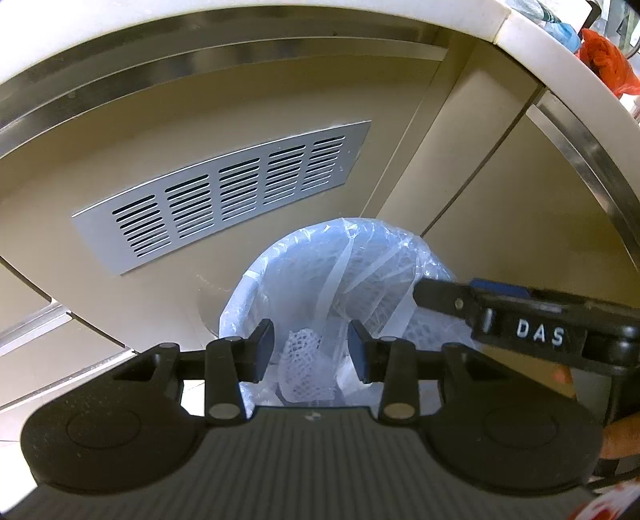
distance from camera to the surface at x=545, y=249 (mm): 221
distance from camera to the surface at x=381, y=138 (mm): 256
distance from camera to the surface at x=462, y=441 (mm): 46
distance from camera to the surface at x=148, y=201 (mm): 170
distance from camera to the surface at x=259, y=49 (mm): 121
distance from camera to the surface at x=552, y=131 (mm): 171
